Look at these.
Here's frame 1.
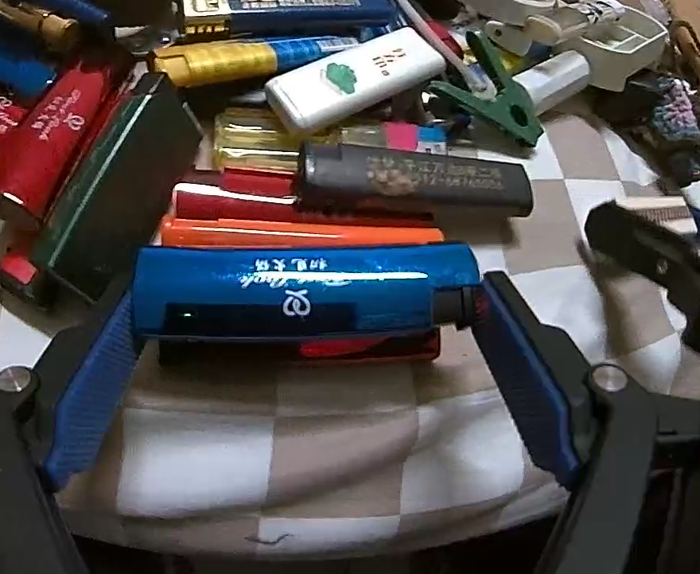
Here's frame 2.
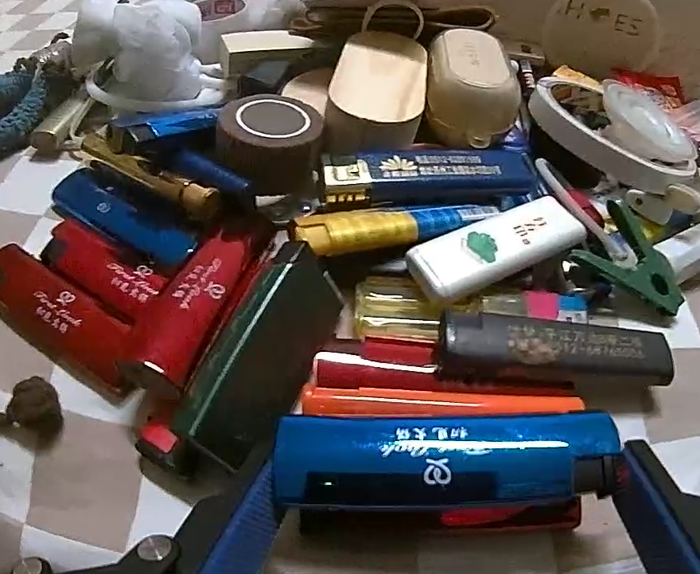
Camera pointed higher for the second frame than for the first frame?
yes
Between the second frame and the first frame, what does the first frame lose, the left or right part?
left
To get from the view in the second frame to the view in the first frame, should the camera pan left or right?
right
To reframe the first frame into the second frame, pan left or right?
left
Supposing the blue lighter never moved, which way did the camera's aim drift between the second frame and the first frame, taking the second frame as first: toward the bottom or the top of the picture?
the bottom
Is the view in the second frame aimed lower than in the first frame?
no
